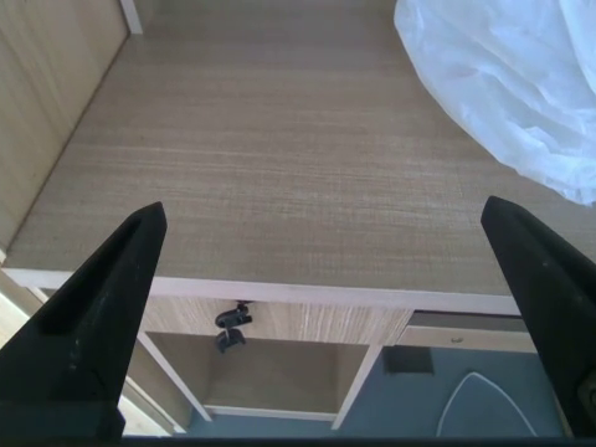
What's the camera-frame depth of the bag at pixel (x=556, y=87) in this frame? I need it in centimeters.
28.2
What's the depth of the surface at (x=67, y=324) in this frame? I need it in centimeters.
8.1
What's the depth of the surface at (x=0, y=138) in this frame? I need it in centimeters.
27.0
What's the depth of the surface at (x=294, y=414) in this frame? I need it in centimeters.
76.0
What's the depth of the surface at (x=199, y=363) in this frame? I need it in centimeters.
70.1
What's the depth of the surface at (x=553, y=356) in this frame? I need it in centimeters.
9.2
